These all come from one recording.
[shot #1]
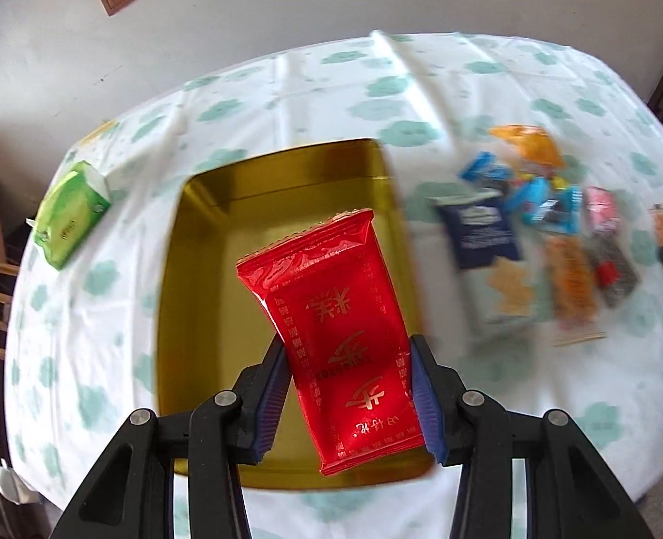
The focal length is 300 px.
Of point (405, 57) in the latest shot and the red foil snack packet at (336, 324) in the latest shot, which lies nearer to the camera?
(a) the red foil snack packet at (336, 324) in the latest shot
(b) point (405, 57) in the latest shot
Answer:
(a) the red foil snack packet at (336, 324) in the latest shot
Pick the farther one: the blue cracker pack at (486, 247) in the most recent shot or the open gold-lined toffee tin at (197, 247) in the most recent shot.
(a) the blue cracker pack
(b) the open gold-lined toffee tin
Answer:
(b) the open gold-lined toffee tin
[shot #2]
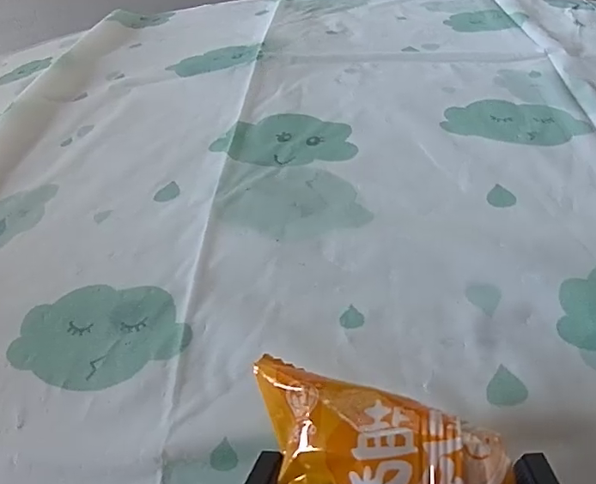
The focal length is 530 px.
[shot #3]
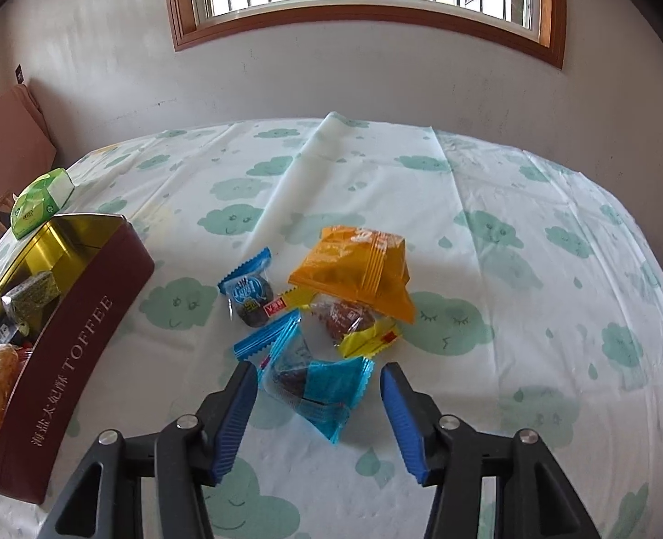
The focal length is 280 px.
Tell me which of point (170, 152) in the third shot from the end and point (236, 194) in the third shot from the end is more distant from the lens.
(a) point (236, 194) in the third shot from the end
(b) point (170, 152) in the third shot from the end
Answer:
(b) point (170, 152) in the third shot from the end
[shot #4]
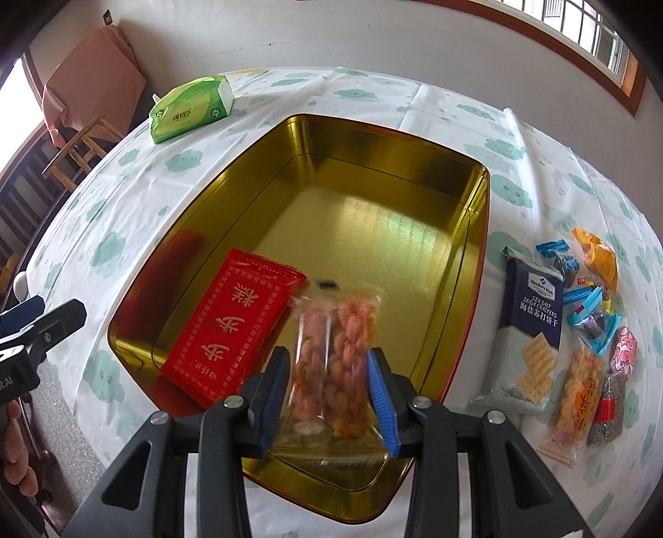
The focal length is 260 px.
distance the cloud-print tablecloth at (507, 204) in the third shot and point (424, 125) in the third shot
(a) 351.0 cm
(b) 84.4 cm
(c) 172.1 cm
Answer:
(b) 84.4 cm
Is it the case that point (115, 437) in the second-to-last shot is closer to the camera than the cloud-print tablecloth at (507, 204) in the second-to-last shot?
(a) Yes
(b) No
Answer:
(a) Yes
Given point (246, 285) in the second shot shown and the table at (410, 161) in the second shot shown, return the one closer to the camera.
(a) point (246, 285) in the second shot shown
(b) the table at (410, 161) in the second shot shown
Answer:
(a) point (246, 285) in the second shot shown
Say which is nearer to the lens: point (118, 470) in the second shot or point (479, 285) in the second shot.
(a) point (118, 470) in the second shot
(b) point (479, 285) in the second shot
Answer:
(a) point (118, 470) in the second shot
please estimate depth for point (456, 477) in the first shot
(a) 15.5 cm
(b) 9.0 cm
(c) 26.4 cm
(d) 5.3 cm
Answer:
(a) 15.5 cm
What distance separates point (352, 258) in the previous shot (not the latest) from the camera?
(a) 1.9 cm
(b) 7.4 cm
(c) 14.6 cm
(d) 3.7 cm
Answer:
(c) 14.6 cm
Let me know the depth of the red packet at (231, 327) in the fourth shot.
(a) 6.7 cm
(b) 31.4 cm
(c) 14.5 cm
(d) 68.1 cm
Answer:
(c) 14.5 cm
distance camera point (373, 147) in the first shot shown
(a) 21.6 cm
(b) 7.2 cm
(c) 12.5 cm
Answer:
(a) 21.6 cm
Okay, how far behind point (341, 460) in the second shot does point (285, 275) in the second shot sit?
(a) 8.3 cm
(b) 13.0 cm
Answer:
(a) 8.3 cm
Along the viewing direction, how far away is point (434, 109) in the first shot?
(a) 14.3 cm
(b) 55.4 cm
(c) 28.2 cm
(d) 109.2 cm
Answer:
(c) 28.2 cm
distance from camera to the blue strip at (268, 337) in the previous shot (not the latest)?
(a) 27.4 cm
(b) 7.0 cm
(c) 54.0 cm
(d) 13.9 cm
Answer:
(d) 13.9 cm
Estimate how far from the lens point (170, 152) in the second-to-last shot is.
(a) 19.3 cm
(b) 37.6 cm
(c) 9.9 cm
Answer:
(b) 37.6 cm
